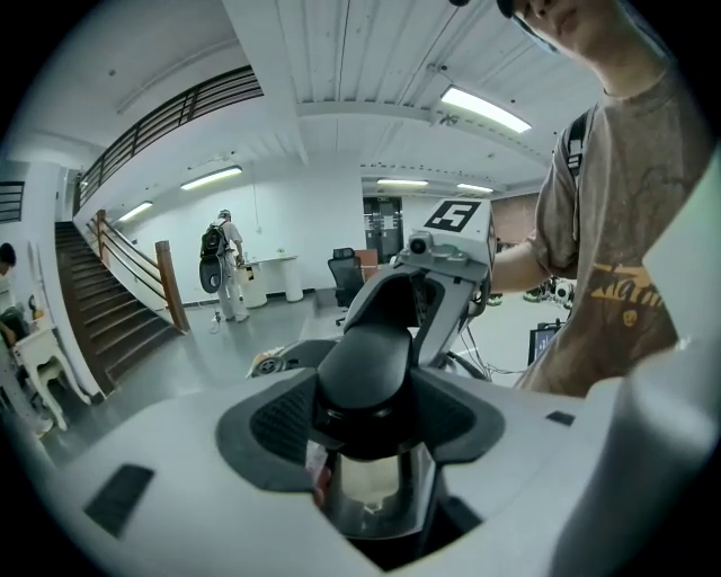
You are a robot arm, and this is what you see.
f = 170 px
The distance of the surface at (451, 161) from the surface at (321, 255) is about 11.6 feet.
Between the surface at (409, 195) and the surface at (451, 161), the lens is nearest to the surface at (451, 161).
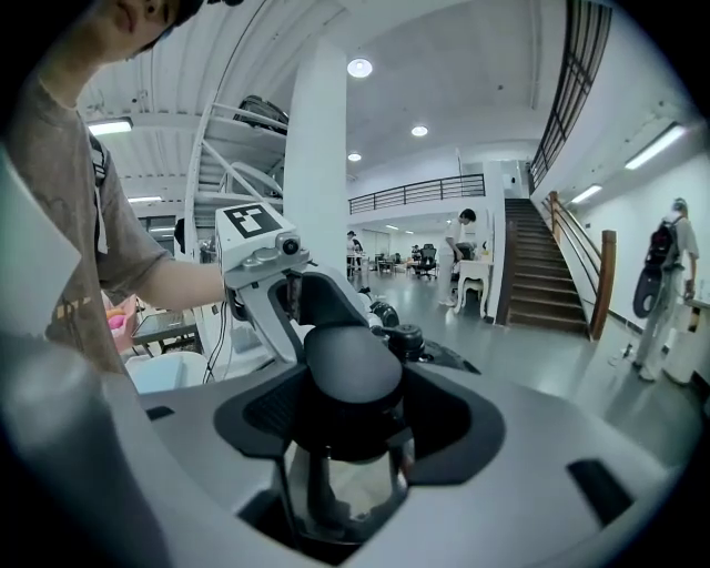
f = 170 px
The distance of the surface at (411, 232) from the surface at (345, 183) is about 22.5 feet.
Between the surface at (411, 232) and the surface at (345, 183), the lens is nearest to the surface at (345, 183).
